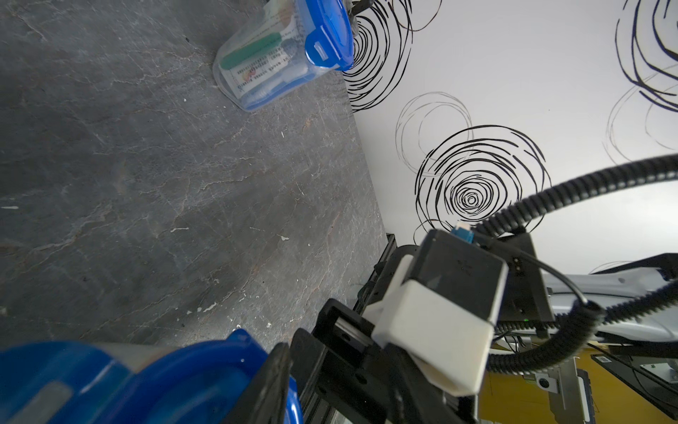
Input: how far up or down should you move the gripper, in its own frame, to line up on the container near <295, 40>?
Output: Move 125 mm up.
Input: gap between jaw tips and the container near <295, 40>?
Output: Estimated at 246 mm.
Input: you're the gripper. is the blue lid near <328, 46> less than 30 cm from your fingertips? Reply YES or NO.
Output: YES
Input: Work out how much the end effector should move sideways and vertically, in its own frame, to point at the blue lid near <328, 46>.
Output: The gripper should go 7 mm left and 119 mm up.
